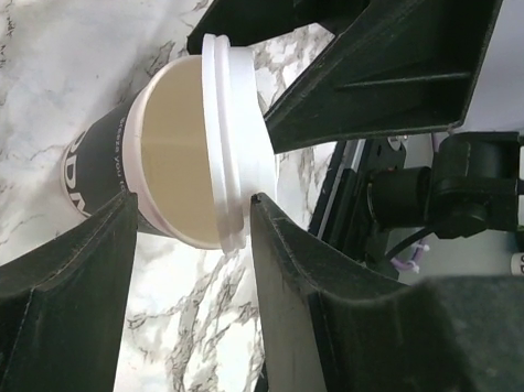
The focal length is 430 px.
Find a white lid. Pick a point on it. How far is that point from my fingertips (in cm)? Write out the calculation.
Where the fingertips would meet: pixel (192, 202), depth ≈ 14.9 cm
White lid: pixel (242, 154), depth ≈ 14.4 cm
Ahead = object depth − fingertip depth = 14.4 − 14.9 = -0.5 cm
Right of the fingertips ≈ 1.7 cm
Down from the fingertips ≈ -1.7 cm
Straight-line distance = √(ahead² + right² + down²) = √((-0.5)² + 1.7² + (-1.7)²) = 2.5 cm
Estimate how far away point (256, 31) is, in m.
0.240
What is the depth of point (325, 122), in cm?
16.4
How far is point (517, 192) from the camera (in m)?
0.343
